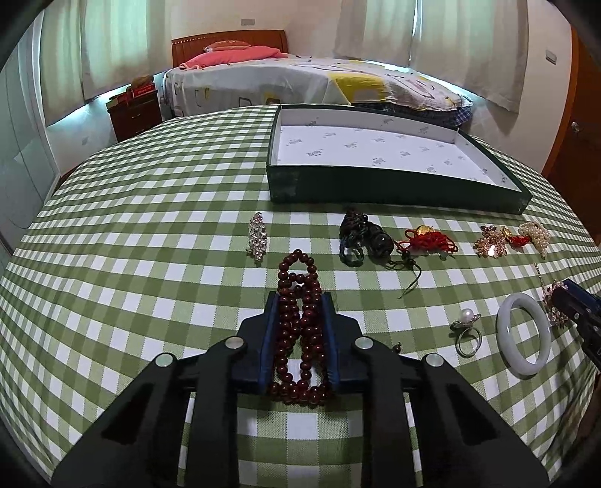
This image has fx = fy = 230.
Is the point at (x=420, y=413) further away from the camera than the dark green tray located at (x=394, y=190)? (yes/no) No.
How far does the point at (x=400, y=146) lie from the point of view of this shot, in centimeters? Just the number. 29
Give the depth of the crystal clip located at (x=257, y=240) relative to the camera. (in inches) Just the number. 6
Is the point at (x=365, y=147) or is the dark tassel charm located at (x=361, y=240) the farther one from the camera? point at (x=365, y=147)
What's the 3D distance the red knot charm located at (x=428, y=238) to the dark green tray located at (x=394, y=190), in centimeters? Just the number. 5
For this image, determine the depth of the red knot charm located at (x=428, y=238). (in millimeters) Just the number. 155
